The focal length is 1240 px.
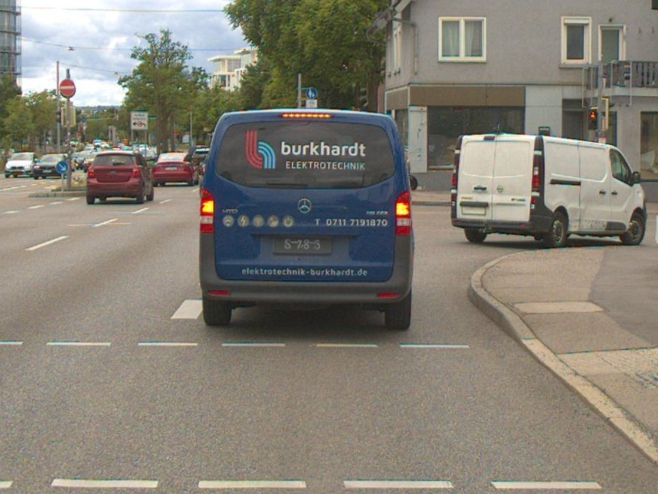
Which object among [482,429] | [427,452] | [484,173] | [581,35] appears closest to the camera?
[427,452]

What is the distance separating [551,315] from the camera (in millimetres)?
11201

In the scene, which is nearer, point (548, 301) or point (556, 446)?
point (556, 446)

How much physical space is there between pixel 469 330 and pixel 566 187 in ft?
38.7

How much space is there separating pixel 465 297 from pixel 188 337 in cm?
435

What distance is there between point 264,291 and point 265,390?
1842 millimetres

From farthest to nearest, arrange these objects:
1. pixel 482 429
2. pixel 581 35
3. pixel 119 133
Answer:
pixel 119 133, pixel 581 35, pixel 482 429

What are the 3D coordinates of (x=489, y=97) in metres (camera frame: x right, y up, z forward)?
(5.67, 5.01, 43.40)

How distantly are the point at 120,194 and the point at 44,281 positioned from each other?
21071mm

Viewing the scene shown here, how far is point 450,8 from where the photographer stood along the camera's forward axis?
4317cm

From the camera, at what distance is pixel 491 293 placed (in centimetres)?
1305

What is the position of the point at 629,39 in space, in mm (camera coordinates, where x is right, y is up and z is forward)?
(10647, 7006, 43439)

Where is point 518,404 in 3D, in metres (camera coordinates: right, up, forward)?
(1.20, -0.94, 7.87)

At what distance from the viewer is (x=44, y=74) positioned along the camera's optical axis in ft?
145

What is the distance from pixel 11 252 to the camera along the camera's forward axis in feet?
60.9

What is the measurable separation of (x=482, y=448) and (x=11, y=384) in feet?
11.1

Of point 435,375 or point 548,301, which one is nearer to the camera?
point 435,375

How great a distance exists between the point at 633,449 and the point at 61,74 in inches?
1569

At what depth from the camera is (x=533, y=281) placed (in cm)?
1410

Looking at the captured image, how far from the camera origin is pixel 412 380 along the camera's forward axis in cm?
870

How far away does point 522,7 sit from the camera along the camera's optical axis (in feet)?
142

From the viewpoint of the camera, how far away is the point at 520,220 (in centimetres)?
2165

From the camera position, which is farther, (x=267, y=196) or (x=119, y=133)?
(x=119, y=133)
